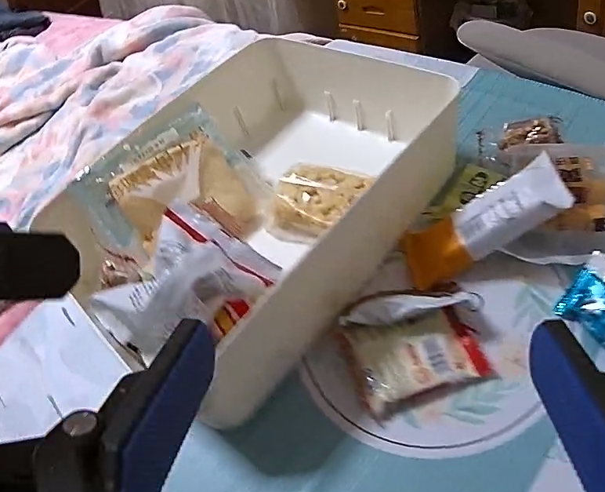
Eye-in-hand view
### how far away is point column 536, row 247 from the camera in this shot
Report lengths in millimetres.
It's about 305 mm away.

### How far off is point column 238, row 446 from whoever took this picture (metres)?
Depth: 0.302 m.

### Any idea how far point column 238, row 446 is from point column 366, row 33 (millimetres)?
Straight line: 1472 mm.

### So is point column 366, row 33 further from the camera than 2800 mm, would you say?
No

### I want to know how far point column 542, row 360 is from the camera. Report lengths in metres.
Its depth is about 0.101 m.

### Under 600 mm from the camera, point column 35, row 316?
Yes

